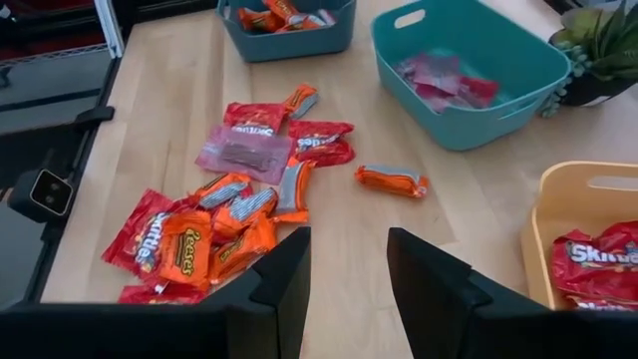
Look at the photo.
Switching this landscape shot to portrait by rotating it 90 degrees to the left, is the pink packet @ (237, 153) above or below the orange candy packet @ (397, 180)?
Below.
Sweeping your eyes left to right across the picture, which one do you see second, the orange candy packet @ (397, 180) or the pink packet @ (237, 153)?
The orange candy packet.
